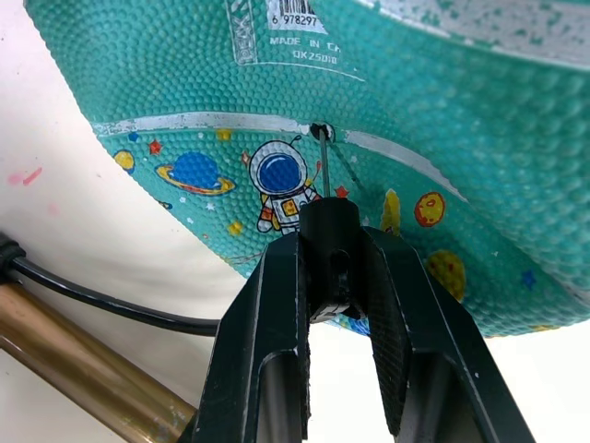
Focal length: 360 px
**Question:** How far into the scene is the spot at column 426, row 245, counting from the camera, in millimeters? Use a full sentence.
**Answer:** Along the camera's viewing axis, the spot at column 426, row 245 is 88 millimeters out.

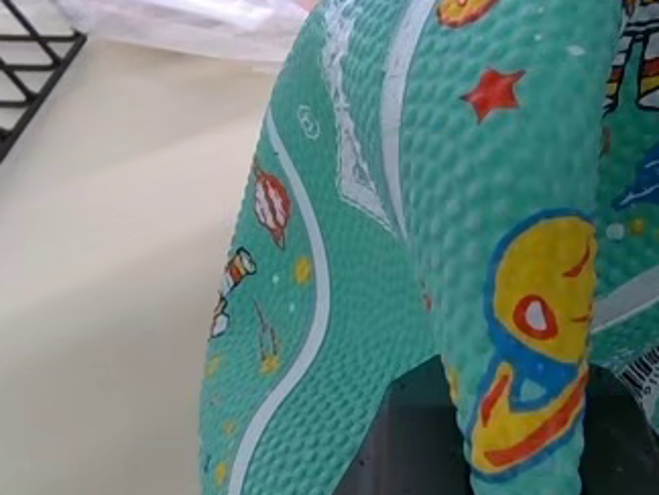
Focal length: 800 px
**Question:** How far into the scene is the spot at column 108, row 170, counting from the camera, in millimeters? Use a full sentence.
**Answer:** Along the camera's viewing axis, the spot at column 108, row 170 is 339 millimeters out.

